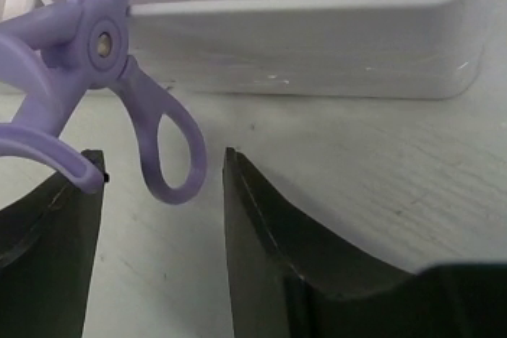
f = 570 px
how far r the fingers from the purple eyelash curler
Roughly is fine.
about 5 cm

